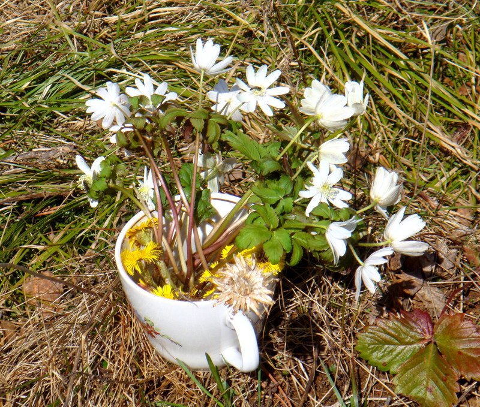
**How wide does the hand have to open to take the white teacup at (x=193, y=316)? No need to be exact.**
roughly 0.09 meters

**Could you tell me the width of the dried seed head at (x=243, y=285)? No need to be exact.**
roughly 0.03 meters

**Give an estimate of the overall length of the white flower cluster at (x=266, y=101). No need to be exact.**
roughly 0.18 meters

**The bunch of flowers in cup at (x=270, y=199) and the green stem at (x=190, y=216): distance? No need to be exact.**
roughly 0.05 meters

